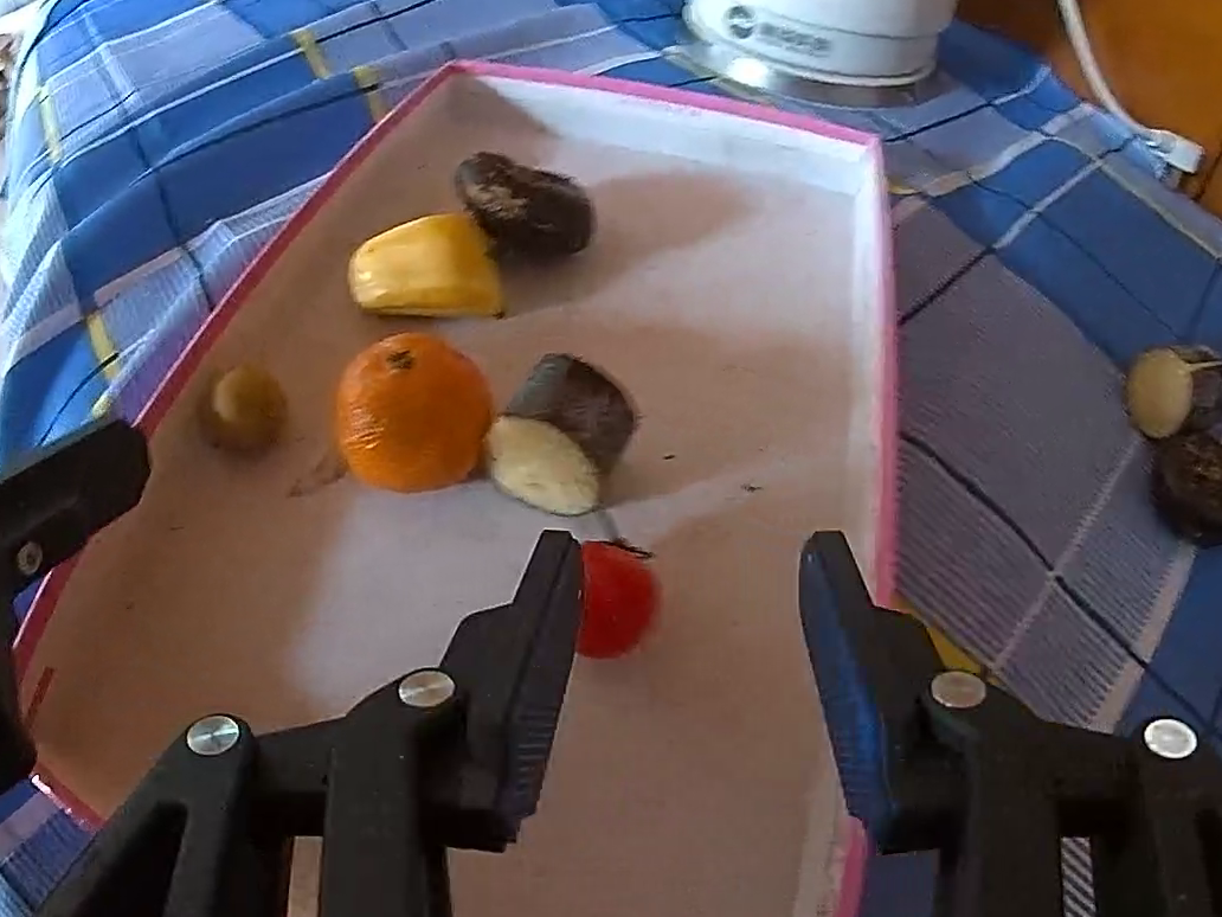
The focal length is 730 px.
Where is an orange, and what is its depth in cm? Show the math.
Location: (412, 403)
Opposite edges: (413, 333), (413, 492)
Apparent size = 492 - 333 = 159 px
Actual size ≈ 3.9 cm
Depth = focal length · actual size / apparent size = 730 · 3.9 / 159 = 17.9 cm
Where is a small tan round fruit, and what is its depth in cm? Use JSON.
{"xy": [242, 414], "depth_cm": 16.7}
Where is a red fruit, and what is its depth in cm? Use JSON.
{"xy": [617, 578], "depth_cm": 15.1}
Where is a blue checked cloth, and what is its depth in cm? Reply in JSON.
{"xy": [235, 39], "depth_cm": 37.2}
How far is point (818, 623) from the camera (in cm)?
10.2
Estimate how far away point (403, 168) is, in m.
0.265
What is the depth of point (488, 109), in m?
0.296
